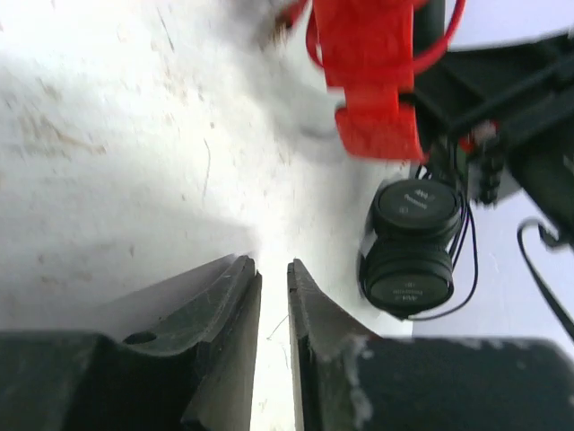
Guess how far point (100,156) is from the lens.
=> I'd say 3.7 in.
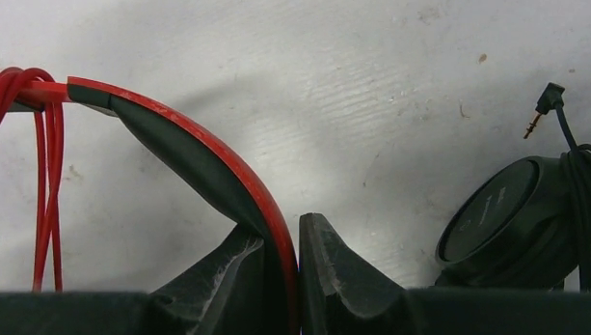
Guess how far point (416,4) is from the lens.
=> I'd say 8.8 in.
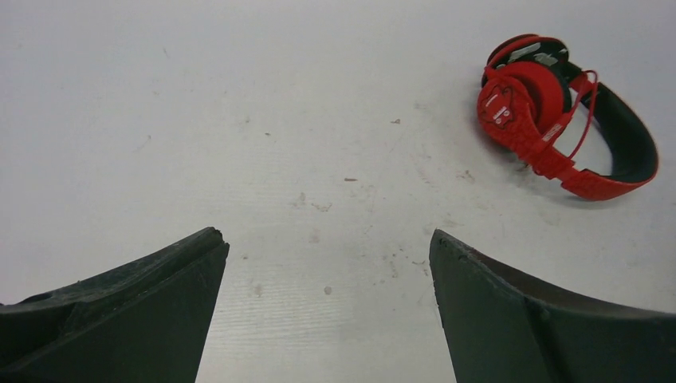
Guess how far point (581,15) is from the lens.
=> I'd say 20.0 in.
